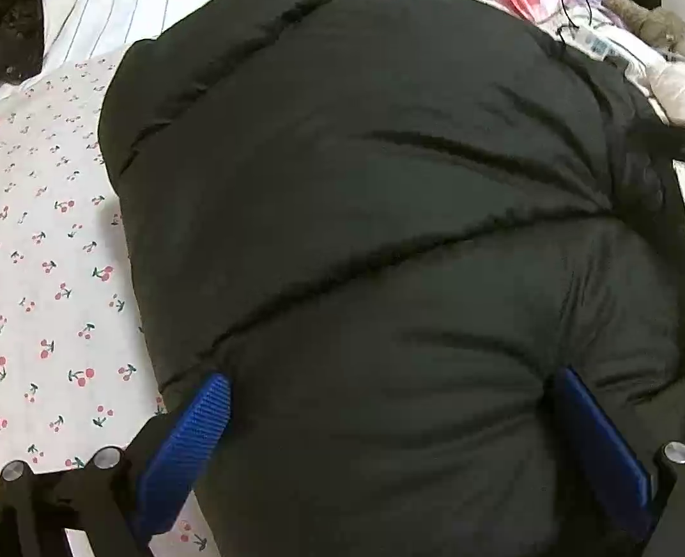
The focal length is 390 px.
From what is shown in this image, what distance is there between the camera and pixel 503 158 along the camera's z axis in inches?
4.86

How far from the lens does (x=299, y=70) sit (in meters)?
0.14

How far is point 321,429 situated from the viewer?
9.7 centimetres

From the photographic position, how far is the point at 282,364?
4.25 inches

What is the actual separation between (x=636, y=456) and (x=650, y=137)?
0.14 meters

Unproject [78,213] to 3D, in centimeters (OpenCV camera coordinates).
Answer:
(-22.8, -5.1, 27.6)

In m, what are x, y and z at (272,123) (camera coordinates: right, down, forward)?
(-0.027, -0.056, 0.135)

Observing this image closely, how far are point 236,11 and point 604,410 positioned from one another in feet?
0.74

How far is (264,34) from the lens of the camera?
0.512 ft

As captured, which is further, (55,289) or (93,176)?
(93,176)

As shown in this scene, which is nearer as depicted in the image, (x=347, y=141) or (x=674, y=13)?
(x=347, y=141)

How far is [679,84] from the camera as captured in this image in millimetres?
430

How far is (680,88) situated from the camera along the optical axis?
426 mm

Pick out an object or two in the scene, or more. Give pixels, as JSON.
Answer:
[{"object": "cherry-print sheet", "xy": [8, 297]}, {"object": "black cord", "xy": [572, 2]}]

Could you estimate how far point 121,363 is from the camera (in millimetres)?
219

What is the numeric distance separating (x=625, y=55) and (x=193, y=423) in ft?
3.29

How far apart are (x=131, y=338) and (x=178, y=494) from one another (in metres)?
0.18
